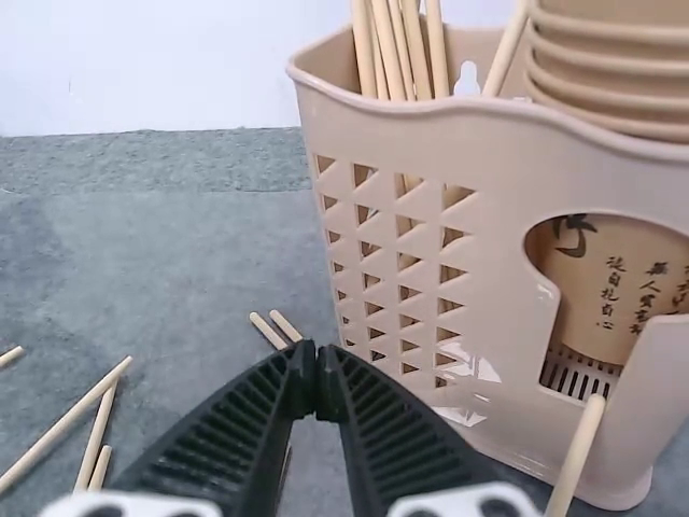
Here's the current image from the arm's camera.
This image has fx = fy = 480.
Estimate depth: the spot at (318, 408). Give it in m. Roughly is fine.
Looks like 0.12 m.

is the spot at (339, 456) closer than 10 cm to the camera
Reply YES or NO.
NO.

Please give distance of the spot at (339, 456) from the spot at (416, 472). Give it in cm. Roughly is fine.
Roughly 15 cm.

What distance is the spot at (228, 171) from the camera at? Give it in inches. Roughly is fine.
17 in or so.

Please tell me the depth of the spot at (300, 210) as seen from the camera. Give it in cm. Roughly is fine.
37 cm.

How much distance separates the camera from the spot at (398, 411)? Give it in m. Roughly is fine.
Close to 0.10 m.

